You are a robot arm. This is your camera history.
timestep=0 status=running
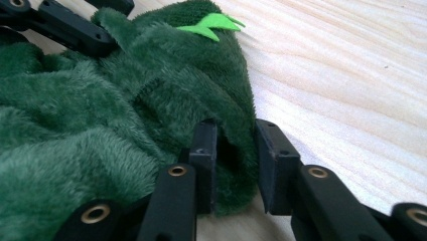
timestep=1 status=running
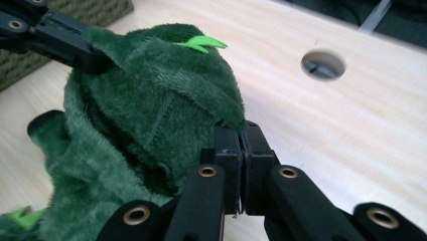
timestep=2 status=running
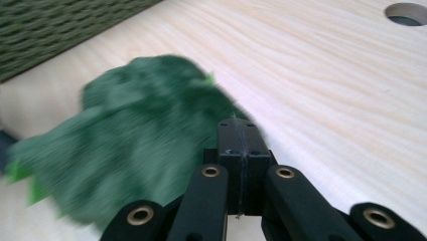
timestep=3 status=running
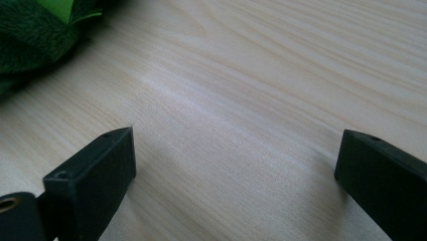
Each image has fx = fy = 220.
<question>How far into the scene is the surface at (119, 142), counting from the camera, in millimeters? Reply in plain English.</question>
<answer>Close to 72 millimeters.</answer>
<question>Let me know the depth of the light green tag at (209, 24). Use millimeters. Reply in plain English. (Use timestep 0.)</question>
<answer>Around 94 millimeters.</answer>
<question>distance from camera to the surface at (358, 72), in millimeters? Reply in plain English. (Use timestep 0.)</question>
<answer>About 126 millimeters.</answer>
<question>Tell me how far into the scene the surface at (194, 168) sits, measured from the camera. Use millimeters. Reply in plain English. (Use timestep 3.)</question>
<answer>The camera is 100 millimeters from the surface at (194, 168).</answer>
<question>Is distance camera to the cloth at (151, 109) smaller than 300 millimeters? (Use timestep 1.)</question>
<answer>yep</answer>
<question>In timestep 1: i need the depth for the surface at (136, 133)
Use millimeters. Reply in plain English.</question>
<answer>That's 147 millimeters.</answer>
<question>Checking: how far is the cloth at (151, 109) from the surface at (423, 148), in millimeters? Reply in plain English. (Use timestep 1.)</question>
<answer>It's about 243 millimeters.</answer>
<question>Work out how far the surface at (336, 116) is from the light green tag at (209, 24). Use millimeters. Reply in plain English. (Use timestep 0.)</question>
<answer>~82 millimeters</answer>
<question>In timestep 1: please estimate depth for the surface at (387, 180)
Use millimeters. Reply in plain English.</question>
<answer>Maybe 189 millimeters.</answer>
